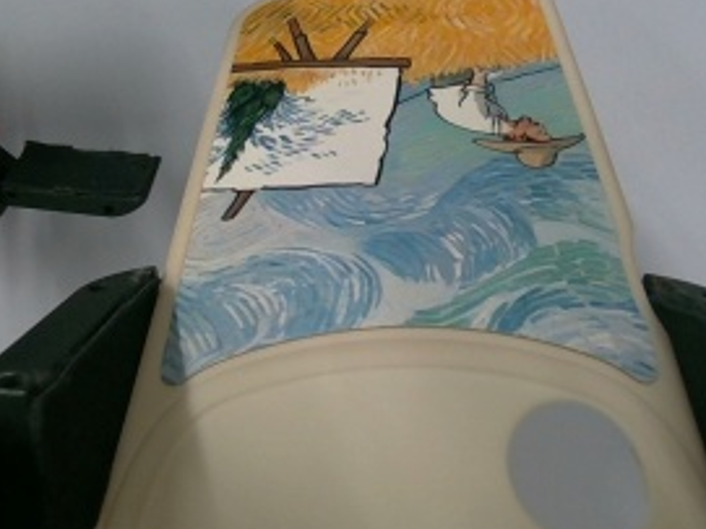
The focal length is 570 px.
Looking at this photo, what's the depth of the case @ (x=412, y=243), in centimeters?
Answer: I'd estimate 8.5 cm.
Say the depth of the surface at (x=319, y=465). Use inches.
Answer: 2.8 in, roughly.
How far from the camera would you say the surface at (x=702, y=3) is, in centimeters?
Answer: Approximately 25.2 cm.
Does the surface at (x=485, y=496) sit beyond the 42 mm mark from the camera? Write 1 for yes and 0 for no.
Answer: 1
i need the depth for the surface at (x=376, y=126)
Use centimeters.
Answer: About 9.7 cm from the camera.
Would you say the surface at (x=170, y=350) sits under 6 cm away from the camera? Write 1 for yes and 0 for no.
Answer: 0
